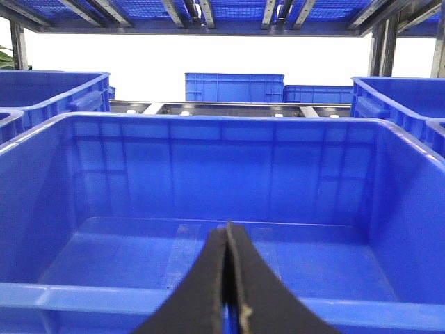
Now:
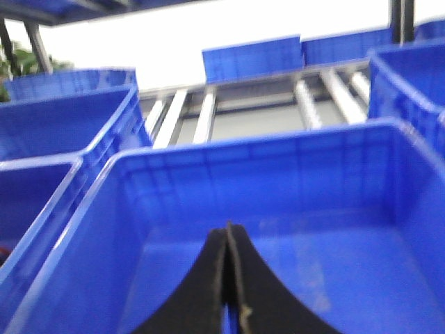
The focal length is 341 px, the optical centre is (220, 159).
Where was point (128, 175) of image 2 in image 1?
[74, 141]
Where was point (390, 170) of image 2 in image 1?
[369, 178]
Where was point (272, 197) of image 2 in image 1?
[237, 194]
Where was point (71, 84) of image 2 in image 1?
hidden
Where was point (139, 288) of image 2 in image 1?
[57, 275]
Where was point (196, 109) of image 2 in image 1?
hidden
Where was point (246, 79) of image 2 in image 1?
[226, 102]
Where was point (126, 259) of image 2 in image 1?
[49, 236]
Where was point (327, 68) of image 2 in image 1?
[307, 104]
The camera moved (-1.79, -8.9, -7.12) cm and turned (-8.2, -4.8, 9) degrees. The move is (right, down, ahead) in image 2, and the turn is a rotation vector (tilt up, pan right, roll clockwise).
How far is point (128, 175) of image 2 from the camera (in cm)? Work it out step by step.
Match in image 1: (74, 141)
Lens distortion: small
With the camera's turn undone = (74, 141) rotated by (8.2, 4.8, -9) degrees = (100, 114)
Parallax in y = 114 - 175 = -61 px
Pixels from centre = 114 - 159 = -45 px
Depth = (focal length × move down - pixels from centre × move ahead) / parallax = (341 × (-8.9) - (-45) × (-7.12)) / (-61) = (-3034.9 - 320.4) / (-61) = -3355.3 / (-61) = 55.0 cm
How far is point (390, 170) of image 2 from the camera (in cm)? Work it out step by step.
Match in image 1: (369, 178)
Lens distortion: small
With the camera's turn undone = (369, 178) rotated by (8.2, 4.8, -9) degrees = (403, 102)
Parallax in y = 102 - 170 = -68 px
Pixels from centre = 102 - 159 = -57 px
Depth = (focal length × move down - pixels from centre × move ahead) / parallax = (341 × (-8.9) - (-57) × (-7.12)) / (-68) = (-3034.9 - 405.84) / (-68) = -3440.74 / (-68) = 50.6 cm
